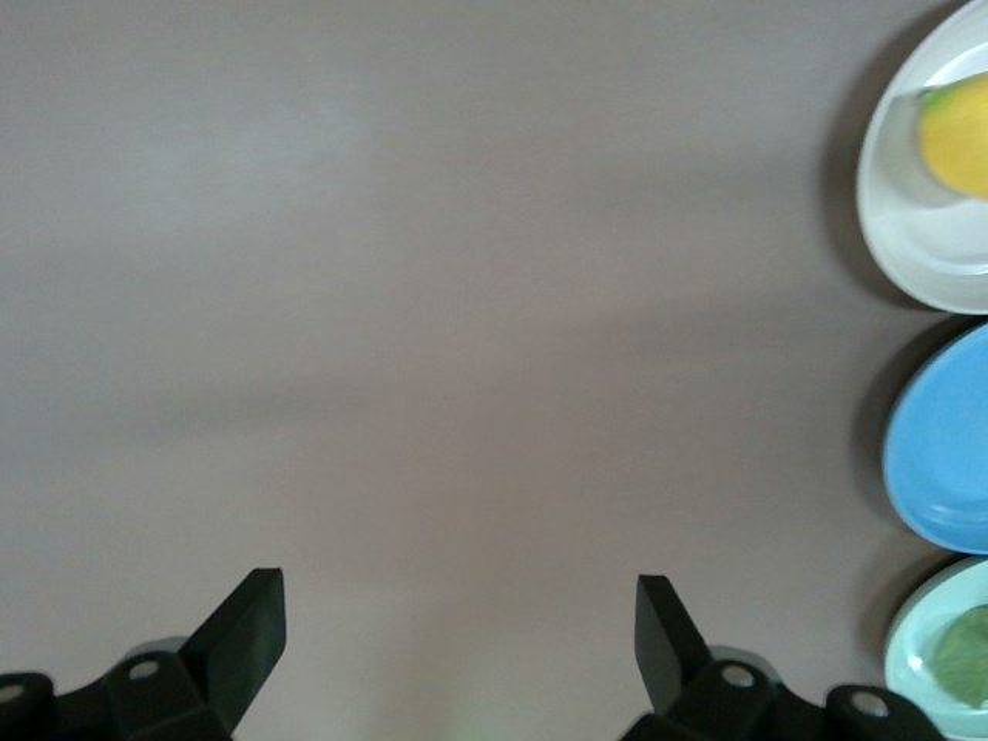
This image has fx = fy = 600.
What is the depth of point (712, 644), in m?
0.508
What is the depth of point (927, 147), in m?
0.360
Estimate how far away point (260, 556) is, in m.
0.490
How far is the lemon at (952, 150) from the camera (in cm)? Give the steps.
Physical size ≈ 5.8 cm
Edges: (952, 84), (952, 187)
Size in the image = 187 − 84 = 103 px
Depth = focal length × physical size / size in the image = 600 × 5.8 / 103 = 33.8 cm
